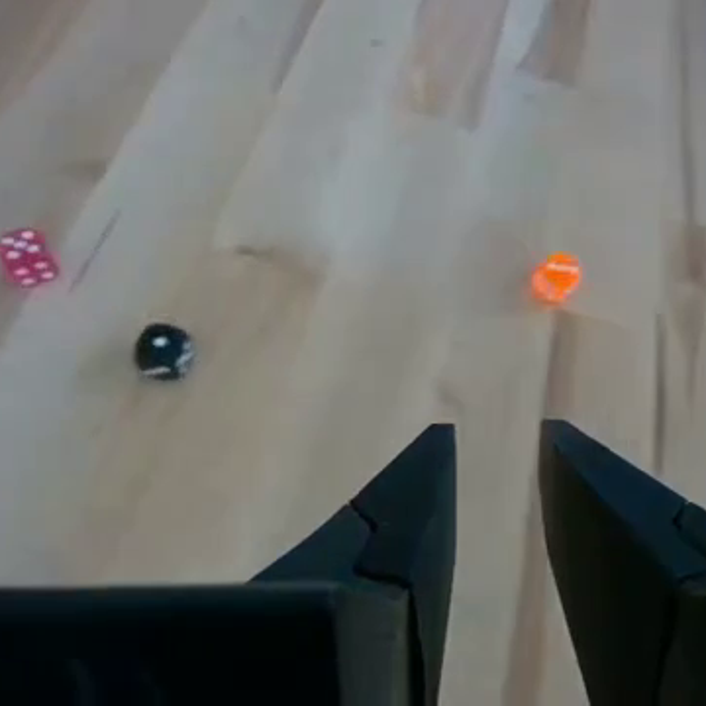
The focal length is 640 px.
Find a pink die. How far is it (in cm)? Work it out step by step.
Location: (28, 261)
Edge pixels: (14, 232), (38, 284)
Size in the image = √((38 - 14)² + (284 - 232)²) = 57 px
Physical size ≈ 1.7 cm
Distance from the camera = focal length · physical size / size in the image = 640 · 1.7 / 57 = 19.1 cm
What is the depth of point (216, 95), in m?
0.265
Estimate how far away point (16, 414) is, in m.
0.193
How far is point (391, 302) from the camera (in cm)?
23.7
